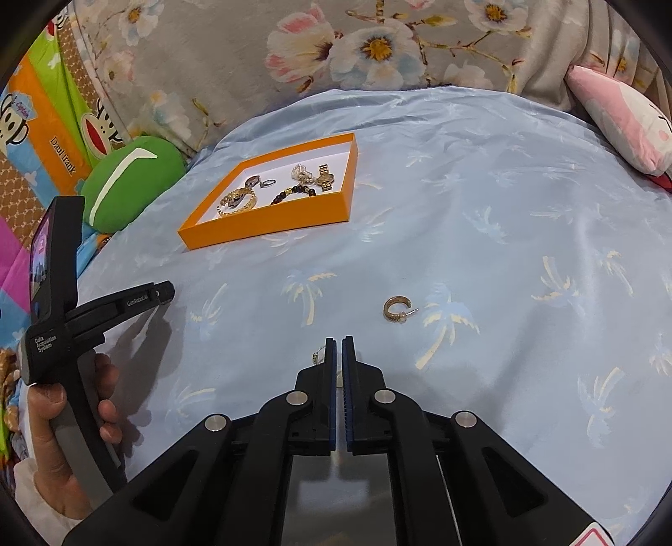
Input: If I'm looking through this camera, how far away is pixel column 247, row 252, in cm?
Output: 24.6
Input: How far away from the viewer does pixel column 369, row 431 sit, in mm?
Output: 66
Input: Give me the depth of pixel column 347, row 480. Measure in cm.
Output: 9.7
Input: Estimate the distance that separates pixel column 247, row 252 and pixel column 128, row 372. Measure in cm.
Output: 17.2
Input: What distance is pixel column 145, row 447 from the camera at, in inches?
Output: 4.8
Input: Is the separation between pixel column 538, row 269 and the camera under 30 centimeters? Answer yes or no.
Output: Yes.
